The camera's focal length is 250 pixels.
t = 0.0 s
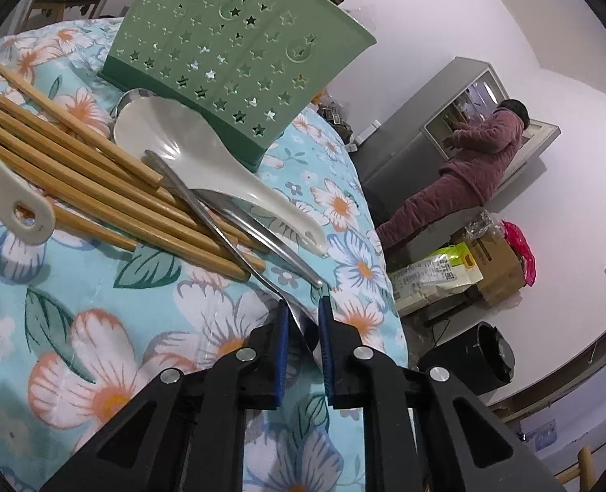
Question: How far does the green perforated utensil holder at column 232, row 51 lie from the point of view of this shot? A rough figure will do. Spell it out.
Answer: thirteen centimetres

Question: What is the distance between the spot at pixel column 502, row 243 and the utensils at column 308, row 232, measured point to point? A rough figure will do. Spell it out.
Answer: one hundred thirty-eight centimetres

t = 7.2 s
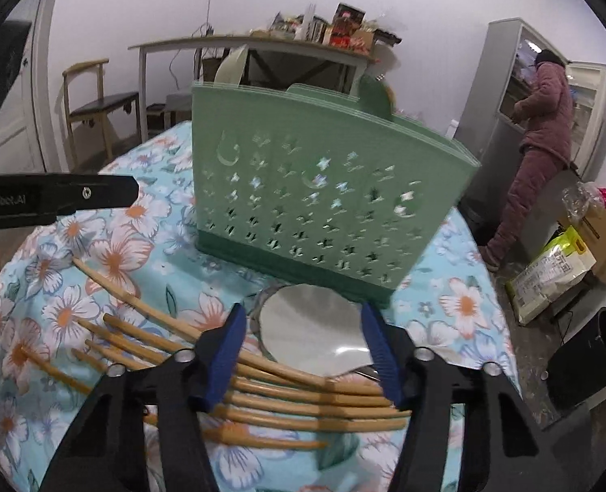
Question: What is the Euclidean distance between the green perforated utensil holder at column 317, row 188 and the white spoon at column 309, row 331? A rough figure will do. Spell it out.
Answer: ten centimetres

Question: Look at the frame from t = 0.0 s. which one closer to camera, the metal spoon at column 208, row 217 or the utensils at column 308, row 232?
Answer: the metal spoon

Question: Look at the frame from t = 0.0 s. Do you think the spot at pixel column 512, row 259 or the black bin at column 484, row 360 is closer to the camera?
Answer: the black bin at column 484, row 360

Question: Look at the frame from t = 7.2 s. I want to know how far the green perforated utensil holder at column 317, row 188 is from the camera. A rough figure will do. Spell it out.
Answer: fifteen centimetres

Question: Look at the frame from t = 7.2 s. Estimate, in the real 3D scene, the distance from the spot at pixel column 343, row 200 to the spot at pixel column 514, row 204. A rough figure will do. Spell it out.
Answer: one hundred thirty-one centimetres

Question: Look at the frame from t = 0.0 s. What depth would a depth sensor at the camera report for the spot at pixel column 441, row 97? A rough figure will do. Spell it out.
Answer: one hundred forty-five centimetres

